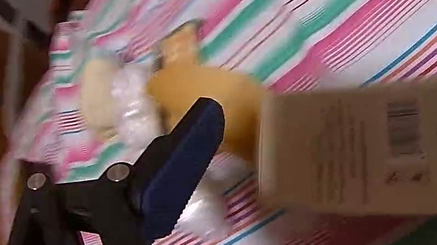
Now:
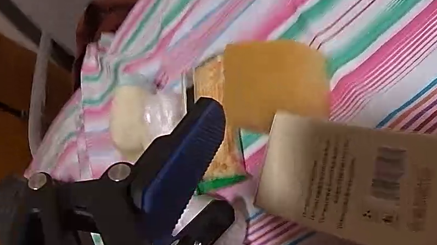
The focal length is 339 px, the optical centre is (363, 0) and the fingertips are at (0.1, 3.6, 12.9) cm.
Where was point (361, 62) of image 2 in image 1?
[333, 29]
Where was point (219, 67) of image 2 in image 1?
[188, 37]
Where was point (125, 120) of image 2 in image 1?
[96, 97]
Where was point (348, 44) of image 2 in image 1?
[319, 10]
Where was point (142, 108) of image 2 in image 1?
[112, 83]
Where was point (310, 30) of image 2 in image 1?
out of view
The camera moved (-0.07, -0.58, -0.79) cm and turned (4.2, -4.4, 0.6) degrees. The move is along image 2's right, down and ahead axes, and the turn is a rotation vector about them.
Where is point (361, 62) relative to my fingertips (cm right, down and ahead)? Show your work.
In image 1: (333, 29)
Lens distortion: small
With the camera's turn undone = (333, 29) rotated by (-4.2, 4.4, -0.6) degrees = (359, 54)
Disparity in y = 54 - 62 = -8 px, too small to triangulate
Depth ≈ 20.7 cm
Right of the camera = (x - centre x) × depth / focal length = (361 - 363) × 20.7 / 339 = -0.1 cm
Down from the camera = (y - centre y) × depth / focal length = (62 - 0) × 20.7 / 339 = 3.8 cm
From the fingertips = (right, down, depth) - fingertips = (-0.1, 3.8, 20.7) - (0.1, 3.6, 12.9) = (-0.2, 0.2, 7.8) cm
Between the fingers? no
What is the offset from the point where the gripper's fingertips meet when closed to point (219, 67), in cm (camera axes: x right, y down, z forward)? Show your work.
In image 1: (188, 37)
Lens distortion: too large to triangulate
Depth ≈ 23.7 cm
Right of the camera ≈ -10.9 cm
Down from the camera ≈ 5.0 cm
From the fingertips = (right, down, depth) - fingertips = (-10.9, 5.0, 23.7) - (0.1, 3.6, 12.9) = (-11.0, 1.4, 10.8) cm
Between the fingers? no
